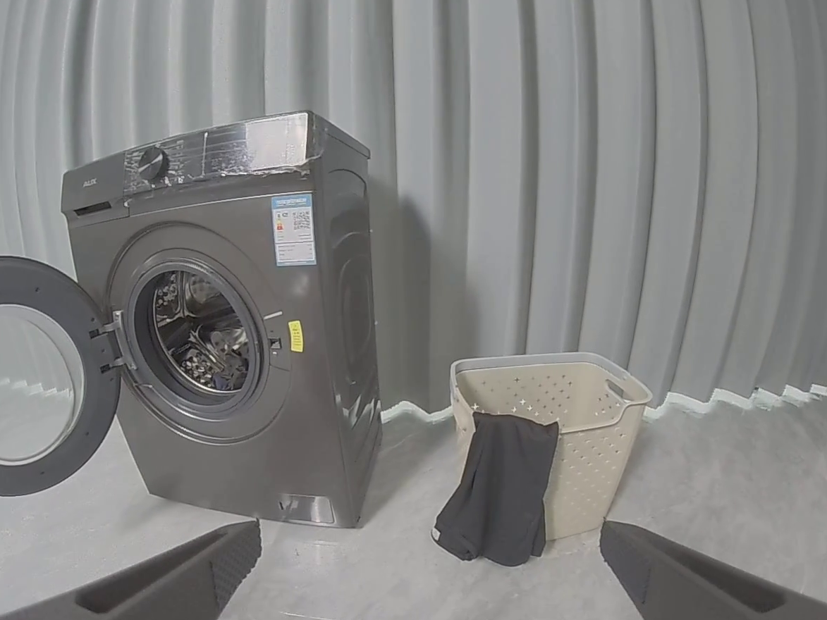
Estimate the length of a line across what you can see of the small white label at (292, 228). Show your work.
True size ≈ 11.0 cm
Opposite edges: (291, 195), (295, 265)
Apparent size = √((295 - 291)² + (265 - 195)²) = 70 px
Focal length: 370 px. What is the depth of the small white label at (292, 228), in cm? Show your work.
Depth = focal length · true size / apparent size = 370 · 11.0 / 70 = 58.1 cm
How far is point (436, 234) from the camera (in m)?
1.04
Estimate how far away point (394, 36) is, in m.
0.89
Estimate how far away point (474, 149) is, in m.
1.01
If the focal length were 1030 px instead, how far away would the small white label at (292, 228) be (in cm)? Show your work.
Depth = focal length · true size / apparent size = 1030 · 11.0 / 70 = 161.9 cm
